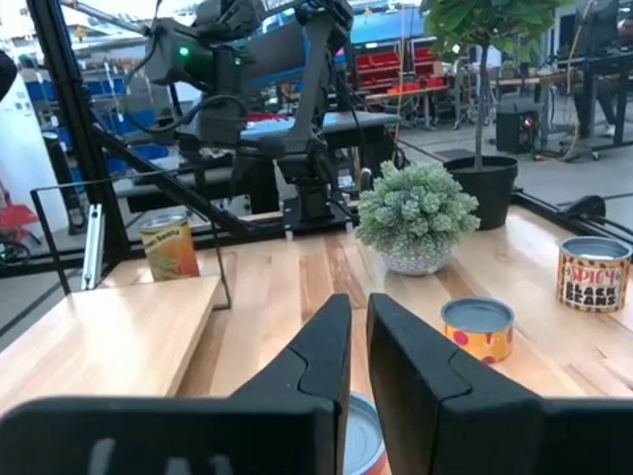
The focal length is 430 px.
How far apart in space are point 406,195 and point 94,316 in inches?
14.99

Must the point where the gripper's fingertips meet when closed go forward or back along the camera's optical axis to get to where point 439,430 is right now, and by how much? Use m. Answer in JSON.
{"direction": "back", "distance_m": 0.048}

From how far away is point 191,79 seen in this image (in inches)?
21.32

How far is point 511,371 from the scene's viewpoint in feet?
1.183

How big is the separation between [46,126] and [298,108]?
3.838 metres

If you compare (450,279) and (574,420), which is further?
(450,279)

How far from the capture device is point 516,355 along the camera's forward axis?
378mm

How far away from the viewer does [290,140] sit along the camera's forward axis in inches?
27.42

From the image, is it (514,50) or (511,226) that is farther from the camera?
(511,226)

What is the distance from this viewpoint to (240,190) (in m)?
1.082

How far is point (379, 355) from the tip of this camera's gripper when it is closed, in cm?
2.0

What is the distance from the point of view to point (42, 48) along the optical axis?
0.638m

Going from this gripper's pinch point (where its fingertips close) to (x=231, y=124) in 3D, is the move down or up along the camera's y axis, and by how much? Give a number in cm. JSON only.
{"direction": "up", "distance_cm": 17.0}

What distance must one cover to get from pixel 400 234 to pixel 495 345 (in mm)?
172

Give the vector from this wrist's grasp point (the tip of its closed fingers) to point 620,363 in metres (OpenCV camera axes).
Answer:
(0.241, 0.085, 0.244)

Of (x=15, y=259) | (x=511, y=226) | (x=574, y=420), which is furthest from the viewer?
(x=15, y=259)

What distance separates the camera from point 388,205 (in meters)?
0.500

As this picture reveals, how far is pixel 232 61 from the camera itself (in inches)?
22.34

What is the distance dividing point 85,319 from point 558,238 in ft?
2.050

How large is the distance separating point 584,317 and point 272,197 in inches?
30.40

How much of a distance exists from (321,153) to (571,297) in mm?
430

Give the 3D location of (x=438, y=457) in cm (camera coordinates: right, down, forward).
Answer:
(1.8, 3.2, 6.2)

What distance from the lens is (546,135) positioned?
4.089m

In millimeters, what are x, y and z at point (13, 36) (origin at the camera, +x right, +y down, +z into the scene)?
(-2436, -1619, 3448)

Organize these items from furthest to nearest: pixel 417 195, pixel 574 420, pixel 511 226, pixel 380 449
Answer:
pixel 511 226, pixel 417 195, pixel 380 449, pixel 574 420

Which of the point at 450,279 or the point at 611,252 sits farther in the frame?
the point at 450,279

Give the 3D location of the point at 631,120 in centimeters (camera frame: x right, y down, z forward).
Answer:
(305.5, -113.4, 414.4)
